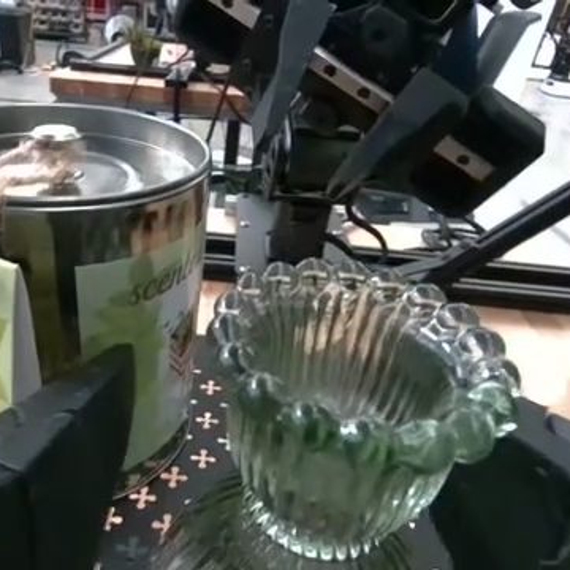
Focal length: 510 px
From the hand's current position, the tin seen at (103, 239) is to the left.
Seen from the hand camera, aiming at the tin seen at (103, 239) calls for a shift up.
